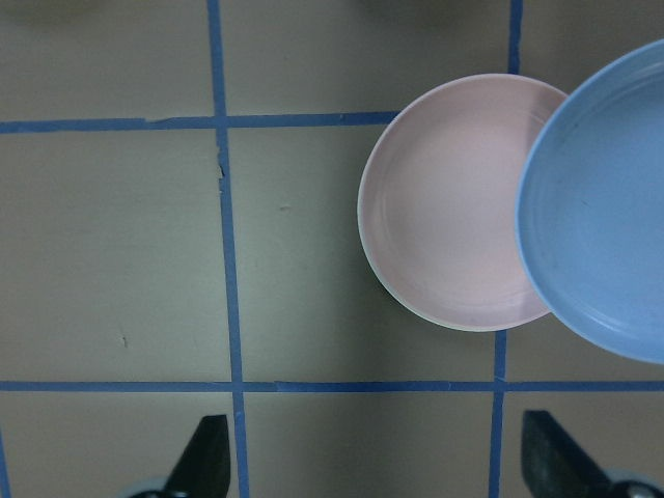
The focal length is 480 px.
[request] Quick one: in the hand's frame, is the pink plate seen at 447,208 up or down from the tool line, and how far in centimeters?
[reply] up: 6.7
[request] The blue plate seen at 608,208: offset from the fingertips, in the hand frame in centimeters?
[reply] right: 19.3 / up: 6.8 / forward: 20.7
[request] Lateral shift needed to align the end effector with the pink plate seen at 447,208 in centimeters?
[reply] right: 8.4
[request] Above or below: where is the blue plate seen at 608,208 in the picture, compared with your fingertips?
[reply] above
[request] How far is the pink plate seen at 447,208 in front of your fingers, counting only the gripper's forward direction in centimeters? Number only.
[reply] 26.1
